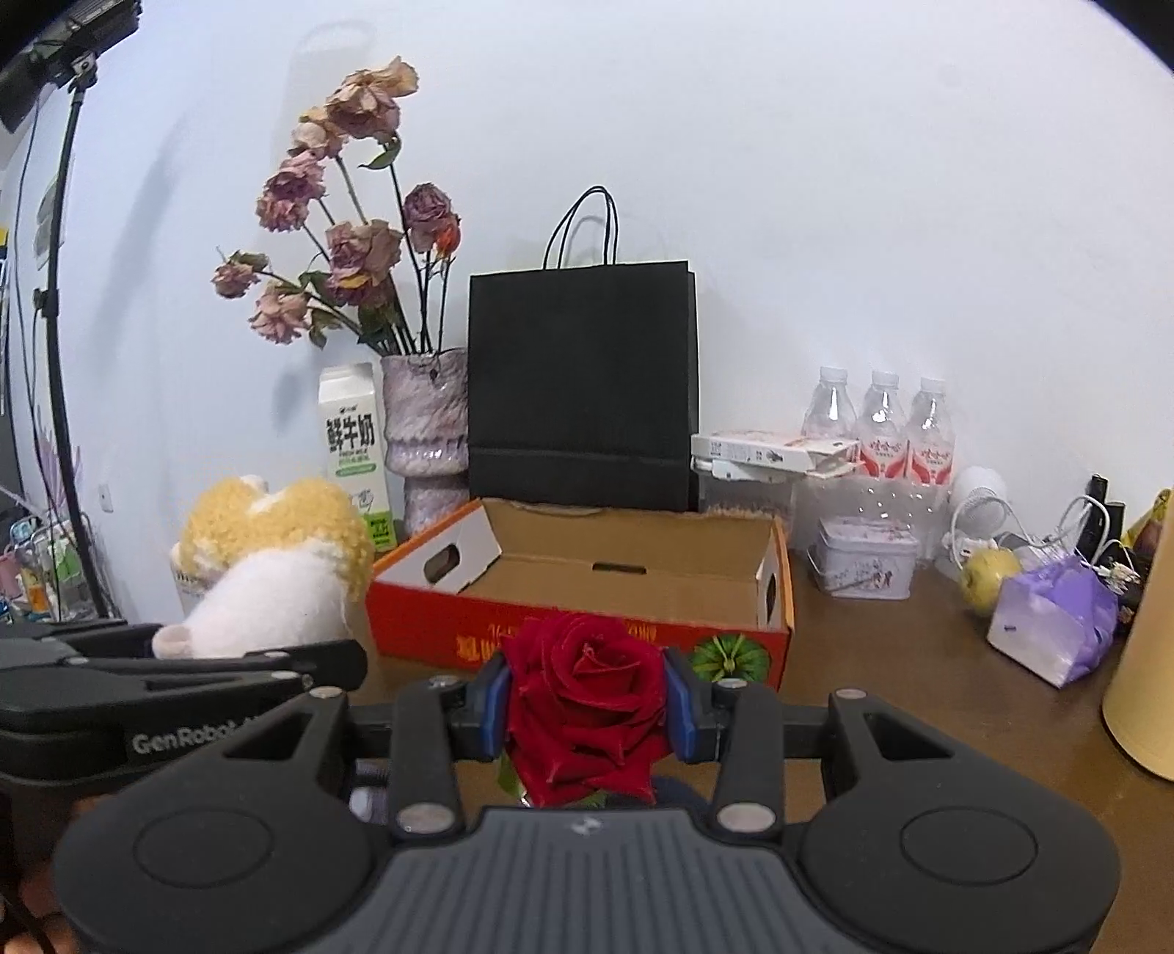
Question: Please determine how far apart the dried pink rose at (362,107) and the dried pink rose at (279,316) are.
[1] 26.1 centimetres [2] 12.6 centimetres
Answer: 1

